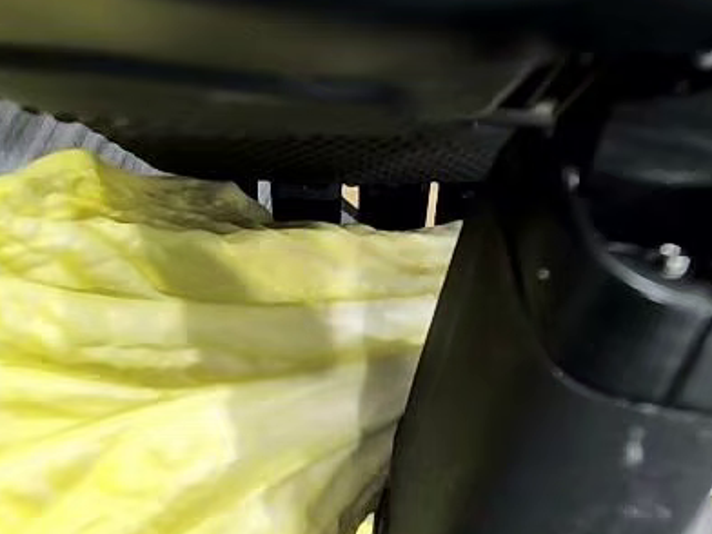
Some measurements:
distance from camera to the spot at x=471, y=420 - 6.2 centimetres
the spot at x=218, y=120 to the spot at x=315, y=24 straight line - 2.2 centimetres
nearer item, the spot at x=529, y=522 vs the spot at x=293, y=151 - The spot at x=529, y=522
